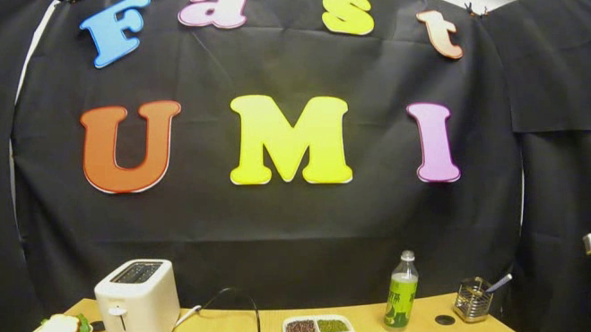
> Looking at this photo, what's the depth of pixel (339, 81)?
The depth is 33.4 inches.
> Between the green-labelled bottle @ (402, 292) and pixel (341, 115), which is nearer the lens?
The green-labelled bottle @ (402, 292), by the look of it.
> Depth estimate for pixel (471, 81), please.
About 33.5 inches from the camera.
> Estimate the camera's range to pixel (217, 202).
Depth: 29.3 inches.
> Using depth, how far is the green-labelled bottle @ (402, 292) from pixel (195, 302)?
Roughly 22.1 inches in a straight line.
